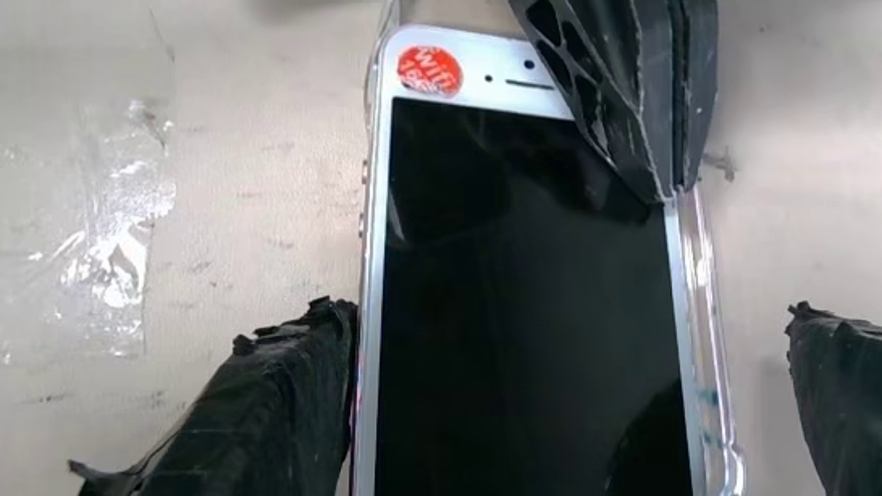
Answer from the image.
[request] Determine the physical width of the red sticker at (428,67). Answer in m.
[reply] about 0.012 metres
